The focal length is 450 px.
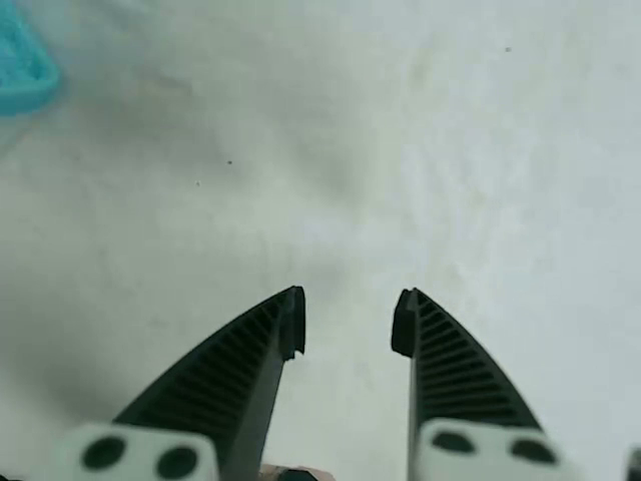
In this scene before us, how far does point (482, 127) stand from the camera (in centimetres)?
13.0

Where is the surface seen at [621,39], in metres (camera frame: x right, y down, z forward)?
(0.074, -0.051, 0.114)

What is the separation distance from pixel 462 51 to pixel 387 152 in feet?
0.111

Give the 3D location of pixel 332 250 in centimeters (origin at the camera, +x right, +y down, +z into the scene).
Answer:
(0.1, 0.3, 15.9)

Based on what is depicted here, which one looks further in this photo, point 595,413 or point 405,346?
point 595,413

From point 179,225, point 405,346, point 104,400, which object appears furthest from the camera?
point 104,400

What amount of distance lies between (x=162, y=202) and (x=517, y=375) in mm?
156

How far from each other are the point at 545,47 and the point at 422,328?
3.09 inches

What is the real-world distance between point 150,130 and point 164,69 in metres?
0.020

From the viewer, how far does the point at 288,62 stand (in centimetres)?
12.3

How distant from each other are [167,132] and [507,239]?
114 millimetres

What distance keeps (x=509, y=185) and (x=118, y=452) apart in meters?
0.123

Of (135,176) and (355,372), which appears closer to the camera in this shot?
(135,176)

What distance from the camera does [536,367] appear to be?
0.609ft

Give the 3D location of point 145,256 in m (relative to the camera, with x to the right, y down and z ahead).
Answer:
(-0.068, 0.006, 0.167)

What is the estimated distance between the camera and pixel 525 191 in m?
0.140

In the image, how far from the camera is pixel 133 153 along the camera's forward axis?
0.469 ft

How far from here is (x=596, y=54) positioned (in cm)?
11.6

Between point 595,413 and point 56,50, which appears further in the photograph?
point 595,413

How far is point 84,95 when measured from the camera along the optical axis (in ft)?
0.436

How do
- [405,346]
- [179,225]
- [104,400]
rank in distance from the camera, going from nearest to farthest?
[405,346]
[179,225]
[104,400]

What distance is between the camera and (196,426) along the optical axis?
8.2cm

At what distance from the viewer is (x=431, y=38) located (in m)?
0.117
